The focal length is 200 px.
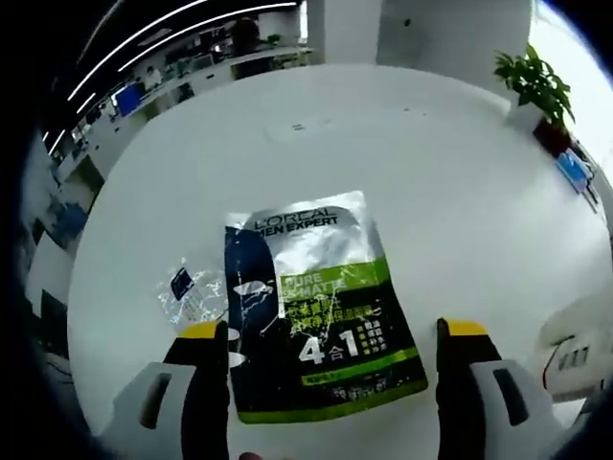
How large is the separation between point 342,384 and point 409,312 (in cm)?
6.2

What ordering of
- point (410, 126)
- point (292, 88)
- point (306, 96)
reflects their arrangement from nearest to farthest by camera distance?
1. point (410, 126)
2. point (306, 96)
3. point (292, 88)

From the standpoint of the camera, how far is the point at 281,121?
0.264 meters

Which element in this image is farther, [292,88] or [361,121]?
[292,88]

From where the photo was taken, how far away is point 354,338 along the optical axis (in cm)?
10.9

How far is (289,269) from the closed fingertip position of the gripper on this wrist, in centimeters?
3.7

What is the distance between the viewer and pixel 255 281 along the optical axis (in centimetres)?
13.1

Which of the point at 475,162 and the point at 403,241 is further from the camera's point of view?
the point at 475,162

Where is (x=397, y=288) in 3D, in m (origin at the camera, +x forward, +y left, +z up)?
(0.128, -0.048, -0.035)

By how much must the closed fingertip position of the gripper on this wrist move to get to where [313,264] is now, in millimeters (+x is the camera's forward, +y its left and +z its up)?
(15, 6, 31)

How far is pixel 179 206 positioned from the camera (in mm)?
177

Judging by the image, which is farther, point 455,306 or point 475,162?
point 475,162

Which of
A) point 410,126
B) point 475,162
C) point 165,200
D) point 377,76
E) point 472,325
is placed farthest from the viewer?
point 377,76

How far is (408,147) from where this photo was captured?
0.221 metres

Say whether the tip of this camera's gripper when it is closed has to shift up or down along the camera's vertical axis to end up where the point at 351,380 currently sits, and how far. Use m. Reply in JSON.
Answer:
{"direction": "down", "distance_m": 0.033}

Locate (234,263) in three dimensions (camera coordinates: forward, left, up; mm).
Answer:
(139, 68, -20)

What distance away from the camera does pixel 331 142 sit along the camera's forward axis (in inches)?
8.80

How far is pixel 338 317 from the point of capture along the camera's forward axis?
11.7cm

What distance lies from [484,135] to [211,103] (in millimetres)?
638

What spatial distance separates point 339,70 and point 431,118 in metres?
0.422

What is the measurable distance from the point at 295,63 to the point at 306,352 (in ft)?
9.792

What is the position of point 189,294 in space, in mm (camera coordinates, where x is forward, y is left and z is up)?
(126, 106, -45)

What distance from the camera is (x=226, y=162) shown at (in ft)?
0.696

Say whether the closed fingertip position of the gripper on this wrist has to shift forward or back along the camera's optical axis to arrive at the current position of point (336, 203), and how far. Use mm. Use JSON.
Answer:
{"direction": "forward", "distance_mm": 45}

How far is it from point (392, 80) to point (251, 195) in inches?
22.02

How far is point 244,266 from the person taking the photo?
13.7cm

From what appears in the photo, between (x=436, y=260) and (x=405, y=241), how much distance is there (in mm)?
29
